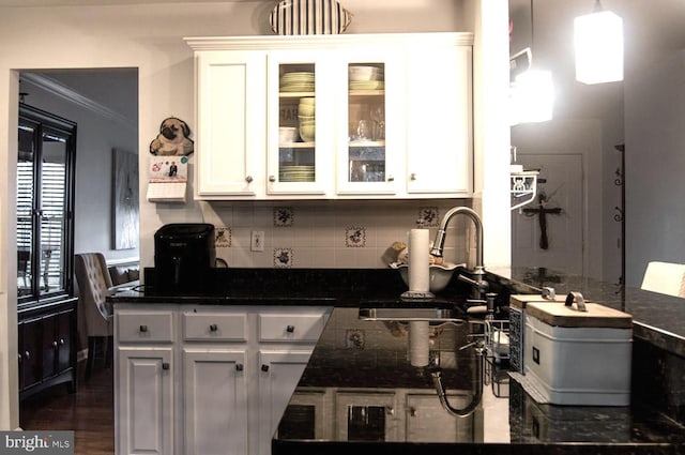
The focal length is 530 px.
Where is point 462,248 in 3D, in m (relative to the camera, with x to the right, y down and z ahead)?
(0.67, 0.12, 2.94)

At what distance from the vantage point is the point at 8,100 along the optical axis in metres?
3.05

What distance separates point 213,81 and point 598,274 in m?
4.60

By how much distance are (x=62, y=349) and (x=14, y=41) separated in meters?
2.16

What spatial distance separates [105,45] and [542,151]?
433 centimetres

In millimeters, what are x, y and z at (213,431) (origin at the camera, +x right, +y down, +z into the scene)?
(-595, 943, 2424)

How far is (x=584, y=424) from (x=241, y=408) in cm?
185

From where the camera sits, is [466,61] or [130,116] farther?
[130,116]

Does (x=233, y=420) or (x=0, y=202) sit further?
(x=0, y=202)

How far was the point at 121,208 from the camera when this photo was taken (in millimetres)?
5613

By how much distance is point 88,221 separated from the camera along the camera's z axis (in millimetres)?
4926

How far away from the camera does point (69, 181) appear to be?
13.5 feet

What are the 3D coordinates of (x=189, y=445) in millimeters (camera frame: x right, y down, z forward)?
(-704, 1008, 2426)

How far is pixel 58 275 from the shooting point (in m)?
3.97

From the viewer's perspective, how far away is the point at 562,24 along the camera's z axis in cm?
338

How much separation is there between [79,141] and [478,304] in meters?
4.13

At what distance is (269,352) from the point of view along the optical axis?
242 centimetres

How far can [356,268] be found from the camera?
296 centimetres

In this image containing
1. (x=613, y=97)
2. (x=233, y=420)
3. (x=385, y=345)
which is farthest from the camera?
(x=613, y=97)

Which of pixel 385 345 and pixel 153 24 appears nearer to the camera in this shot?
pixel 385 345

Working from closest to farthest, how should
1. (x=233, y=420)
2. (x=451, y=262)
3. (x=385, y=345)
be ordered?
(x=385, y=345) → (x=233, y=420) → (x=451, y=262)

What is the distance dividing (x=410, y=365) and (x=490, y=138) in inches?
63.7

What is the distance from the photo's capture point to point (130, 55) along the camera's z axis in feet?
9.90
